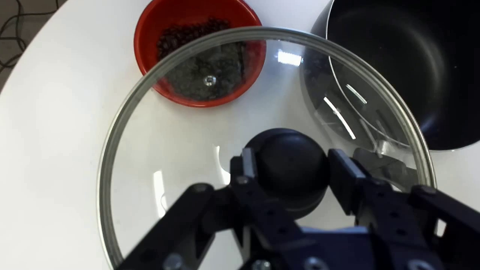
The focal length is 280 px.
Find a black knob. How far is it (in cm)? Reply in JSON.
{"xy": [290, 156], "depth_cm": 15.9}
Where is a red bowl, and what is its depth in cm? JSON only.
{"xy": [165, 13], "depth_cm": 36.8}
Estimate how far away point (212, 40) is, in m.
0.223
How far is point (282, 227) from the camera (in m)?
0.091
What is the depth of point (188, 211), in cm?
10.5
